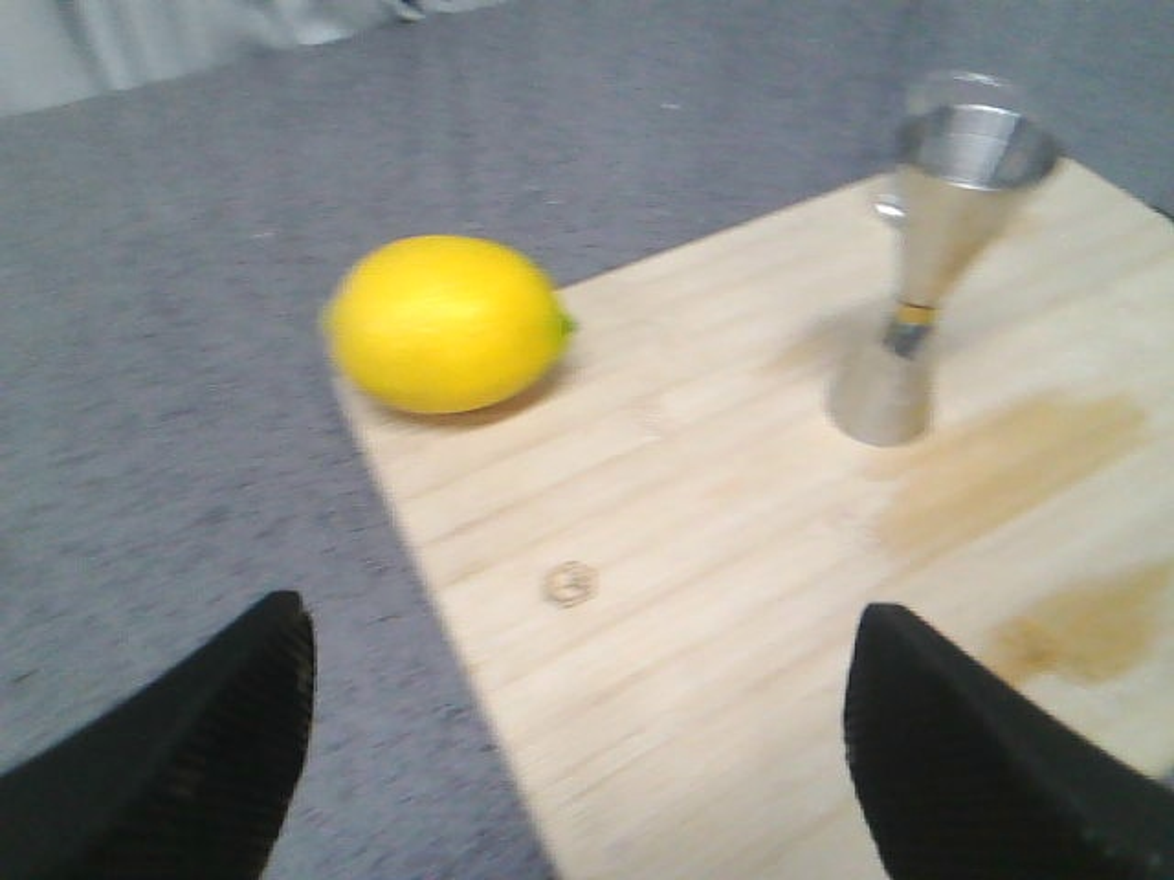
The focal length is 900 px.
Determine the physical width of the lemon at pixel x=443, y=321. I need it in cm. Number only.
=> 8.0
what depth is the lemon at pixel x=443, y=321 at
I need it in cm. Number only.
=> 31.1
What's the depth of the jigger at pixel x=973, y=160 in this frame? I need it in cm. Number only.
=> 28.4
